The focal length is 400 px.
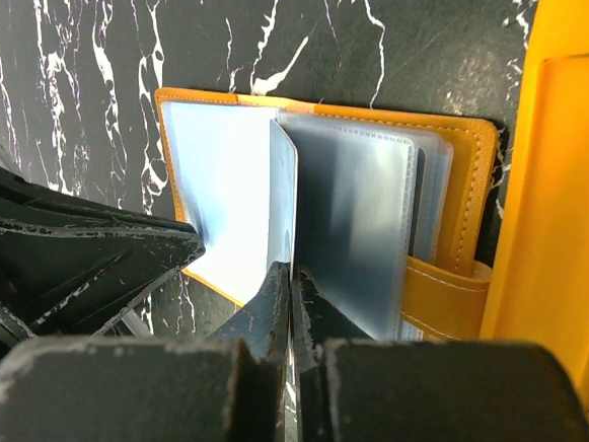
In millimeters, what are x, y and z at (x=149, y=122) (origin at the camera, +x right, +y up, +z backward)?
(-82, 56, -224)

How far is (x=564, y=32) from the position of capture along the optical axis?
8.1 centimetres

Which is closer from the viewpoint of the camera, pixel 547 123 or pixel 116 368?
pixel 116 368

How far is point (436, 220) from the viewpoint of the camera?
113 millimetres

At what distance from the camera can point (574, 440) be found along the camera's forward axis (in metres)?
0.029

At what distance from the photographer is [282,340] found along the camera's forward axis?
82mm

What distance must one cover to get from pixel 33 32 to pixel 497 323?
1.196 ft

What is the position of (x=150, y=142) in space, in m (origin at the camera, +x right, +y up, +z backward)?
(-0.083, 0.045, -0.228)

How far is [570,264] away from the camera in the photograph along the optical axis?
87 mm

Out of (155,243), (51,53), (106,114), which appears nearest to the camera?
(155,243)

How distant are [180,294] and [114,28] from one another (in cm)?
16.1

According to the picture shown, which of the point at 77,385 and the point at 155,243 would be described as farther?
the point at 155,243

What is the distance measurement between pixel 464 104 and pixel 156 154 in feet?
0.566

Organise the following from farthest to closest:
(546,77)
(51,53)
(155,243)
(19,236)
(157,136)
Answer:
(51,53), (157,136), (155,243), (19,236), (546,77)

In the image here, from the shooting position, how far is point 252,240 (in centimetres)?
17.9

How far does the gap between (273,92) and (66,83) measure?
20.9 cm

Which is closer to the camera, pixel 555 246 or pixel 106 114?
pixel 555 246

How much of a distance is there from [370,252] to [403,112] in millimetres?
45

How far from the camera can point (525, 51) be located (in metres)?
0.098

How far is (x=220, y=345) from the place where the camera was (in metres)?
0.035

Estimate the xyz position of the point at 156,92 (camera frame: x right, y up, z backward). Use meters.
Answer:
(-0.073, 0.068, -0.209)

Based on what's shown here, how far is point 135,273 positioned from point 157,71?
0.104m

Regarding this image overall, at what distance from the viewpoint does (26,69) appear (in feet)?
1.091
